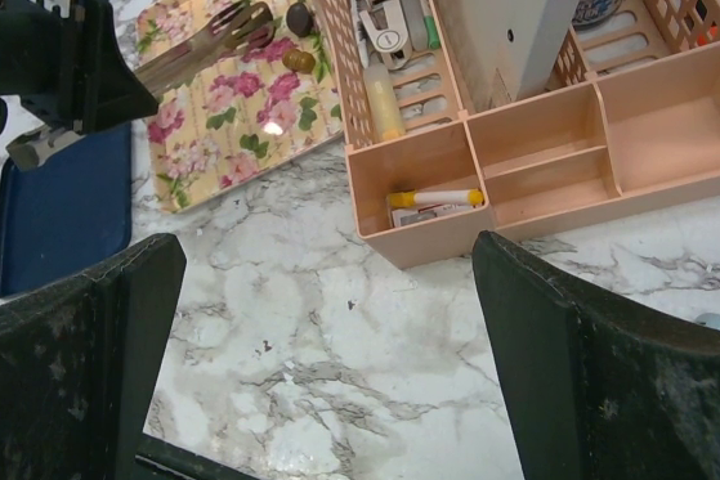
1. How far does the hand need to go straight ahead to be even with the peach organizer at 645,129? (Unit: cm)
Around 16.7 centimeters forward.
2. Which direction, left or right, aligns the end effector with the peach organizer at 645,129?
I'm going with right.
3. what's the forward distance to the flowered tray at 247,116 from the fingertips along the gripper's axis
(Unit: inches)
The flowered tray at 247,116: 11.6 inches.
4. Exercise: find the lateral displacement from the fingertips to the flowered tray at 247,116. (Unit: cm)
Approximately 9.0 centimeters to the left.
